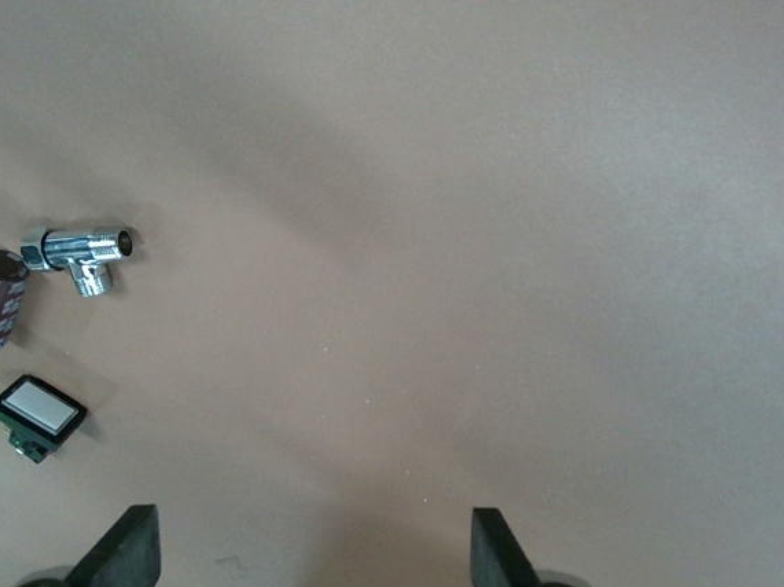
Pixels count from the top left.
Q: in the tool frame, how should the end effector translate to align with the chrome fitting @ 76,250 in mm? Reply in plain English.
Correction is 138 mm left and 97 mm up.
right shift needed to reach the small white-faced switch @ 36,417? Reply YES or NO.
NO
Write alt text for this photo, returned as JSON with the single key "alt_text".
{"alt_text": "View from above of a plain beige surface with a few small objects along the left side and two gripper fingers at the bottom edge."}
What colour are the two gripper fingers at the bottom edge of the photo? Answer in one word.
Black
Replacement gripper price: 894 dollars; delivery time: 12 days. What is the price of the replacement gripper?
The replacement gripper costs 894 dollars.
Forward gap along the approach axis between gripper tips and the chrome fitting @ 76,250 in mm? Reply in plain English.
134 mm or so.
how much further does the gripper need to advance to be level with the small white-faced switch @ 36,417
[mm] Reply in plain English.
184 mm in the pointing direction.
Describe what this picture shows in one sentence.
A robot gripper's two fingers point over a mostly bare beige surface, with a shiny metal pipe fitting, a small electronic part with a pale rectangular face and a partly visible dark, patterned object at the left.
